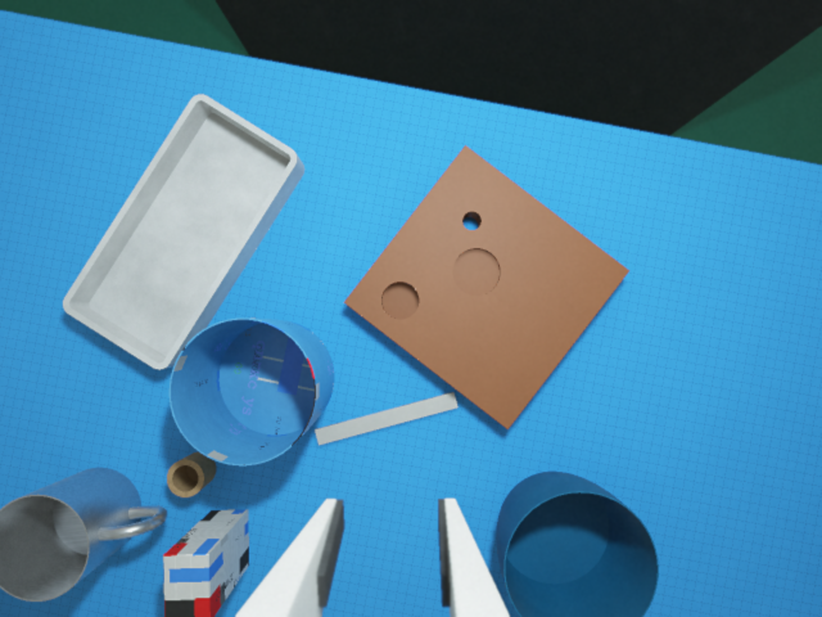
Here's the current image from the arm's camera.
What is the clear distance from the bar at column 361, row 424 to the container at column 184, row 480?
Approx. 3.8 inches.
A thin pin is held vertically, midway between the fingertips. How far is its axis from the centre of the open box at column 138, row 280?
Approx. 9.2 inches.
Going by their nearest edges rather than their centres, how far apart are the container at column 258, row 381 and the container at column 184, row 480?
Approx. 1.6 inches.
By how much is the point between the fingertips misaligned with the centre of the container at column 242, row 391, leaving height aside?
Approx. 4.7 inches.
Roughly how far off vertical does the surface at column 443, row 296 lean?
Approx. 90°.
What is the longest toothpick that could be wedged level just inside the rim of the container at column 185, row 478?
Approx. 0.9 inches.
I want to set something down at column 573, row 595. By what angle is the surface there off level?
Approx. 81°.
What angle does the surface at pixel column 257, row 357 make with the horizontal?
Approx. 0°.
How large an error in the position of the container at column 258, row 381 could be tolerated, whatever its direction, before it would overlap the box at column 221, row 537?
Approx. 2.7 inches.
